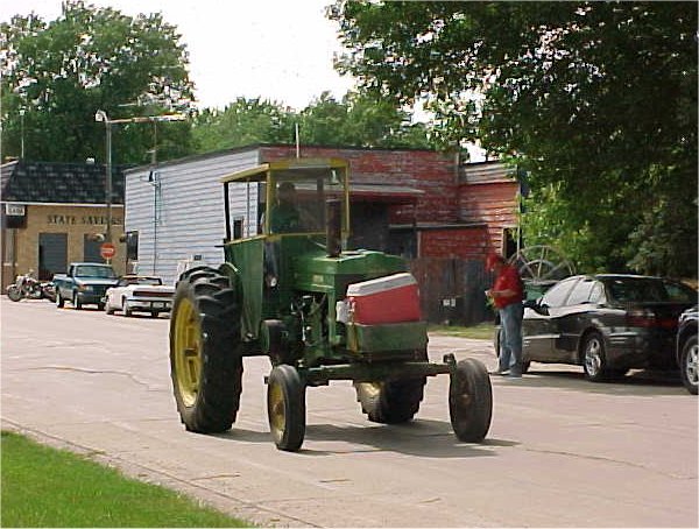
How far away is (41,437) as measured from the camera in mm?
13922

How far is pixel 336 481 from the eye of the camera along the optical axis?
37.0 feet

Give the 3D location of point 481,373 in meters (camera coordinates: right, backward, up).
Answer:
(1.26, -13.55, -1.04)

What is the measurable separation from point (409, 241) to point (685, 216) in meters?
18.7

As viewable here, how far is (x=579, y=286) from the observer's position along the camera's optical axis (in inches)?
843

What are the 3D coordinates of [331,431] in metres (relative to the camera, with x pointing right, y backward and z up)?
(-0.19, -14.62, -1.71)

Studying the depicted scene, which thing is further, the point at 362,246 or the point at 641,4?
the point at 362,246

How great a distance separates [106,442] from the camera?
13695 mm

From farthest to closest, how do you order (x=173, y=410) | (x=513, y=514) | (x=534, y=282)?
(x=534, y=282), (x=173, y=410), (x=513, y=514)

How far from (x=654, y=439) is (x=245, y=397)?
6019 millimetres

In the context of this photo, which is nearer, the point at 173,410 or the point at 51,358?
the point at 173,410

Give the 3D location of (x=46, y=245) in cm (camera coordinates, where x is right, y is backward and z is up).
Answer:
(-1455, -6831, 92)

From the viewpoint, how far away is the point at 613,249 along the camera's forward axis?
32.0m

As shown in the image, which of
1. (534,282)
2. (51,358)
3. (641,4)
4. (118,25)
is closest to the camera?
(641,4)

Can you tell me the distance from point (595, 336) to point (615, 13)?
4.81 m

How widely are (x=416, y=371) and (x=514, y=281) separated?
8051 millimetres

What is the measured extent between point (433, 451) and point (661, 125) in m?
10.3

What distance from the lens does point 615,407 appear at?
1697 centimetres

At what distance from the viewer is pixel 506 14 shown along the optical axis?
70.0 ft

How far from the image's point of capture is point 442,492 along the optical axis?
35.3 ft

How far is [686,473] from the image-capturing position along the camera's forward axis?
38.7 ft

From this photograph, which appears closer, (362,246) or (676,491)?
(676,491)

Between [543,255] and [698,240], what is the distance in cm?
688
